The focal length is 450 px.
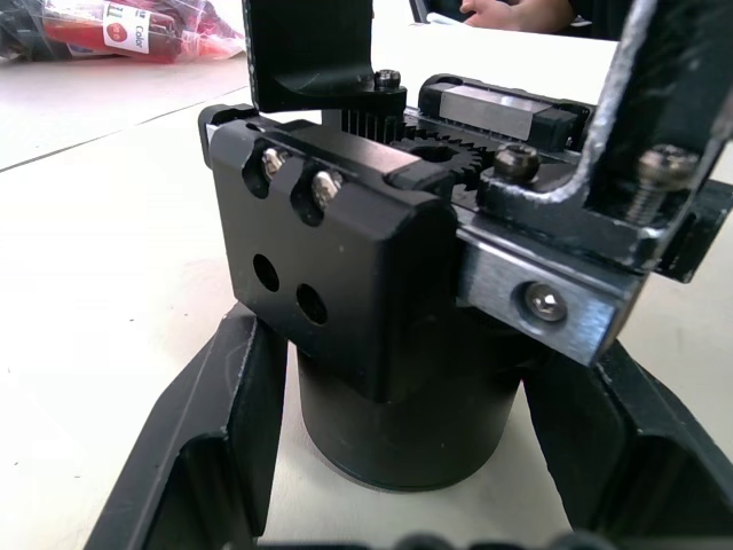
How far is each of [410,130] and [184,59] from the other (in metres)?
0.35

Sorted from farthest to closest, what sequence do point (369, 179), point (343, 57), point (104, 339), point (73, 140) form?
point (73, 140) > point (104, 339) > point (343, 57) > point (369, 179)

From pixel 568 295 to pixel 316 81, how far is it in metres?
0.05

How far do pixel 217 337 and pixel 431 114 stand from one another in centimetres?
5.5

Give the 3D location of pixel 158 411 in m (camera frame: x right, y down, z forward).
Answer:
(-0.028, 0.019, 0.061)

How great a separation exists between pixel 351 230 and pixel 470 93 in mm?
43

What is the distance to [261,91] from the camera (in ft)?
0.24

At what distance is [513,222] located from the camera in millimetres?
57

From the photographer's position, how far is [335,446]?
8.5 cm

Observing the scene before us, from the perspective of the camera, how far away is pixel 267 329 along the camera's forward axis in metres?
0.07

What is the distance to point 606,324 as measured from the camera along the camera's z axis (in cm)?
5.0

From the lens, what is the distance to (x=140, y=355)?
11.4cm

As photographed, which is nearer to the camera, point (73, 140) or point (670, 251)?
point (670, 251)

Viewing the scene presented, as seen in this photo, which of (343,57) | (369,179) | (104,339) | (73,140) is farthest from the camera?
(73,140)

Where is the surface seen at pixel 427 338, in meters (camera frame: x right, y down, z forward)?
(0.008, 0.008, 0.060)

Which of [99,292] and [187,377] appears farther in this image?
[99,292]

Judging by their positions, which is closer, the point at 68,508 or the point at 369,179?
the point at 369,179

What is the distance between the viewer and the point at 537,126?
0.07 meters

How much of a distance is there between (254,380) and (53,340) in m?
0.08

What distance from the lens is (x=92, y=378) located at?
108mm

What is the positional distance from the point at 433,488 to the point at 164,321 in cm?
8.2

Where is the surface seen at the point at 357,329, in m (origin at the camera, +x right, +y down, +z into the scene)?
(-0.001, 0.007, 0.058)

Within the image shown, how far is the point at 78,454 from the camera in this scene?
0.09 meters
